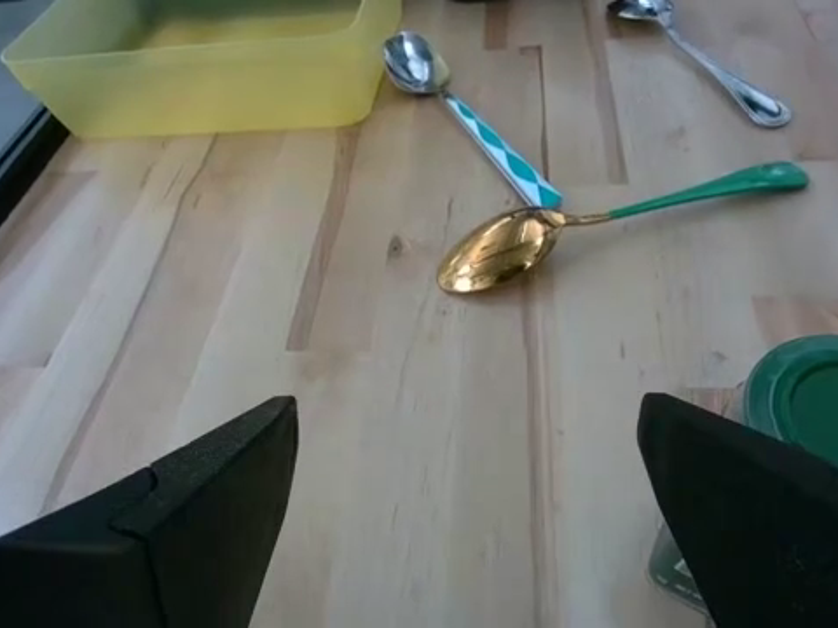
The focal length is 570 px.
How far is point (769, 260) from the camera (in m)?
0.268
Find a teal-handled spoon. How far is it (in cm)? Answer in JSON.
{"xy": [505, 246], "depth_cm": 28.1}
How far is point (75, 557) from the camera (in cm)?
4.9
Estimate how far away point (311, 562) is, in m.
0.216
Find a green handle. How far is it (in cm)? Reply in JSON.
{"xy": [772, 177], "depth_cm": 28.6}
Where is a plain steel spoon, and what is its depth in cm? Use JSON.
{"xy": [760, 105], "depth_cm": 32.7}
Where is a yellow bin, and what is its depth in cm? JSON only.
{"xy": [137, 67], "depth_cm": 36.1}
